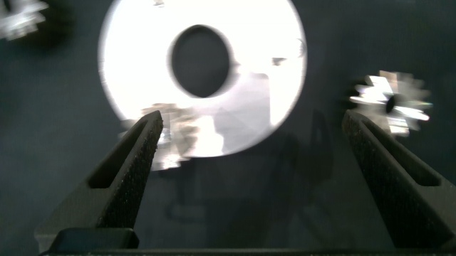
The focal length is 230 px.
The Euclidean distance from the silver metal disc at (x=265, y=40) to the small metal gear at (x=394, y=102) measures 9.4 cm.
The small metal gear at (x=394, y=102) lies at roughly 15.1 cm from the camera.
